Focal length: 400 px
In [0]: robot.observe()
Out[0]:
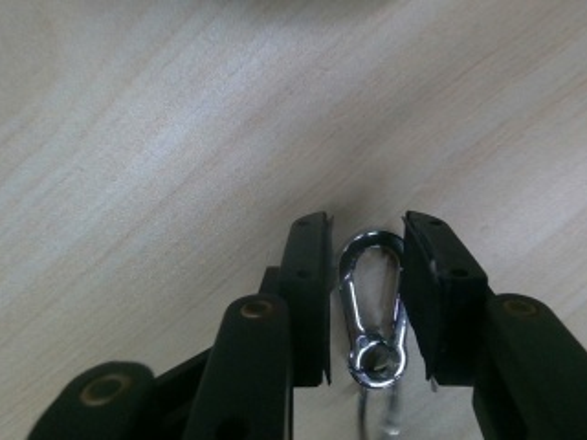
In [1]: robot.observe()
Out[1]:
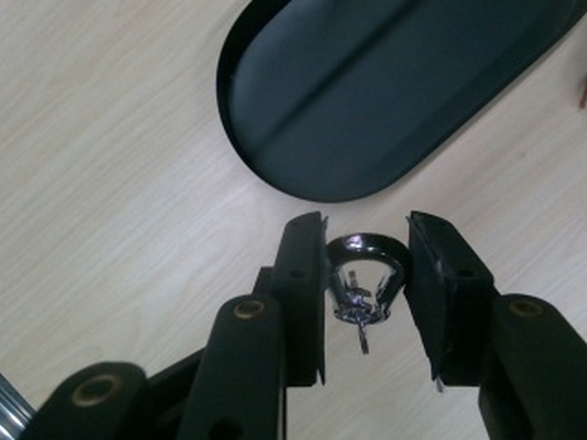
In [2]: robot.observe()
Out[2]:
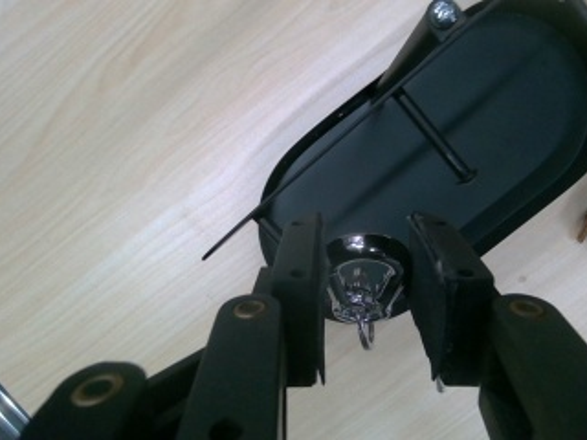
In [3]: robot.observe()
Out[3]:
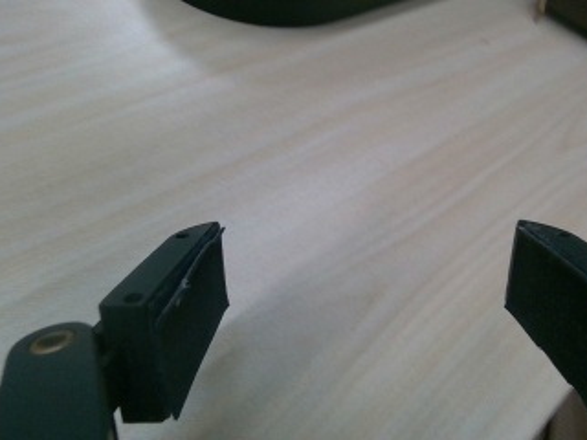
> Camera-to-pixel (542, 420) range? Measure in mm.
The scene depth at pixel (542, 420) is 132mm.
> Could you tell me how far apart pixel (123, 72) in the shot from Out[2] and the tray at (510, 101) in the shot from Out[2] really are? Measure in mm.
As the crow flies, pixel (123, 72) in the shot from Out[2] to the tray at (510, 101) in the shot from Out[2] is 309mm.
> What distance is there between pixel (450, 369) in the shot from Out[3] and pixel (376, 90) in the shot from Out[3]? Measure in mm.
Pixel (450, 369) in the shot from Out[3] and pixel (376, 90) in the shot from Out[3] are 133mm apart.
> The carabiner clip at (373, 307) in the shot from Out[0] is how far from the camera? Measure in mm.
The scene depth at the carabiner clip at (373, 307) in the shot from Out[0] is 106mm.
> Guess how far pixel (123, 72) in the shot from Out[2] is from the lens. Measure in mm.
Pixel (123, 72) in the shot from Out[2] sits 330mm from the camera.
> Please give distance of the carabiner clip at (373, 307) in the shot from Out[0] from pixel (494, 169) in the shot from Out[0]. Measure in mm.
From the carabiner clip at (373, 307) in the shot from Out[0] to pixel (494, 169) in the shot from Out[0] it is 55mm.
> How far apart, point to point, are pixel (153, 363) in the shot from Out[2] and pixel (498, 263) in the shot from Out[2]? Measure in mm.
The distance from pixel (153, 363) in the shot from Out[2] to pixel (498, 263) in the shot from Out[2] is 301mm.
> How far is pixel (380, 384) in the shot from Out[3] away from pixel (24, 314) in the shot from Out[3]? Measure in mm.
The straight-line distance between pixel (380, 384) in the shot from Out[3] and pixel (24, 314) in the shot from Out[3] is 114mm.
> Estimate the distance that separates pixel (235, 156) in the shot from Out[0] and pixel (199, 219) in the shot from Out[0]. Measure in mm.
A straight line from pixel (235, 156) in the shot from Out[0] to pixel (199, 219) in the shot from Out[0] would be 20mm long.
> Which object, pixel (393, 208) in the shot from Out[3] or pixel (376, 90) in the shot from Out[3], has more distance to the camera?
As for pixel (393, 208) in the shot from Out[3] and pixel (376, 90) in the shot from Out[3], the farther away is pixel (376, 90) in the shot from Out[3].
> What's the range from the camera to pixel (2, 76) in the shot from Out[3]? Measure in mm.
From where the picture was taken, pixel (2, 76) in the shot from Out[3] is about 167mm away.
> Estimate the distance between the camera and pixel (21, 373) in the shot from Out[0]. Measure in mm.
Pixel (21, 373) in the shot from Out[0] sits 122mm from the camera.
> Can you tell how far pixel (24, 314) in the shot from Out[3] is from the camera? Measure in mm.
The scene depth at pixel (24, 314) in the shot from Out[3] is 128mm.
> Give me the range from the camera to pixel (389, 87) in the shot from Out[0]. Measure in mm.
Pixel (389, 87) in the shot from Out[0] is at a depth of 108mm.
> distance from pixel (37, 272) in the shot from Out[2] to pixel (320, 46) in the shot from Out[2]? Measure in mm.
A string stretched from pixel (37, 272) in the shot from Out[2] to pixel (320, 46) in the shot from Out[2] would measure 299mm.
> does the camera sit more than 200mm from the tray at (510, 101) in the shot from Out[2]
Yep
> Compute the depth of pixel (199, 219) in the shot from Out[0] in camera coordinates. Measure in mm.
Along the camera's viewing axis, pixel (199, 219) in the shot from Out[0] is 114mm out.
